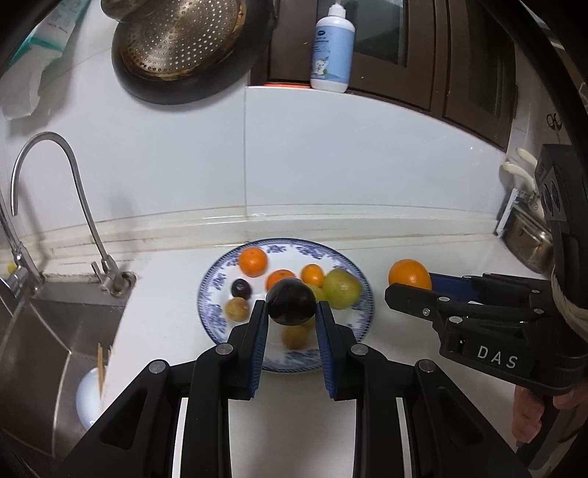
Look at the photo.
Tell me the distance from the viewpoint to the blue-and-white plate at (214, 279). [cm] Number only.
29
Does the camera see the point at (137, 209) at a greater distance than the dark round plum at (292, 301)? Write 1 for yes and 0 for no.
1
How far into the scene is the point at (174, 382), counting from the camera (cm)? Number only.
6
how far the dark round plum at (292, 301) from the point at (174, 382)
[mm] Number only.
74
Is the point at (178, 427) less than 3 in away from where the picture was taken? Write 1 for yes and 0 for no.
0
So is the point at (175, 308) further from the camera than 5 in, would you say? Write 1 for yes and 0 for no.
1
